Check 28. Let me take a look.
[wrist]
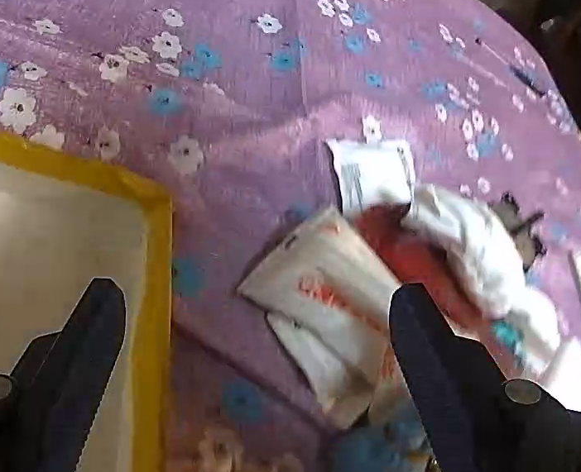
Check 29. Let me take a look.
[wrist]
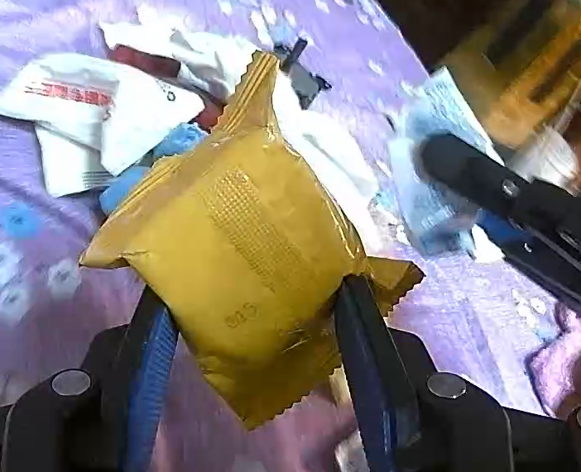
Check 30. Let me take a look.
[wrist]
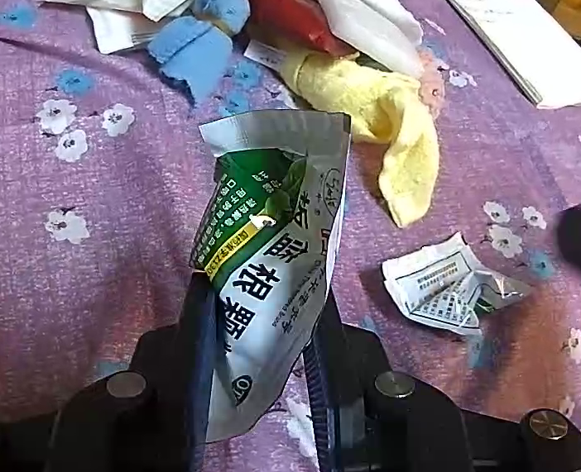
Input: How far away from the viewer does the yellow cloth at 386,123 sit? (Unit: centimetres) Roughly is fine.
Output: 29 centimetres.
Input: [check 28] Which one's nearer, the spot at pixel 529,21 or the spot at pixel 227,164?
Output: The spot at pixel 227,164.
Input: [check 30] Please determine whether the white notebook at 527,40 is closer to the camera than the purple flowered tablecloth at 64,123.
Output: No.
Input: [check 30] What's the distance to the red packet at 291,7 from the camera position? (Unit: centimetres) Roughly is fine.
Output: 28 centimetres.
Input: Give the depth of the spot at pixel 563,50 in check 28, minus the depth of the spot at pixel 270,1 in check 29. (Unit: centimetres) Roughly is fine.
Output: 225 centimetres.
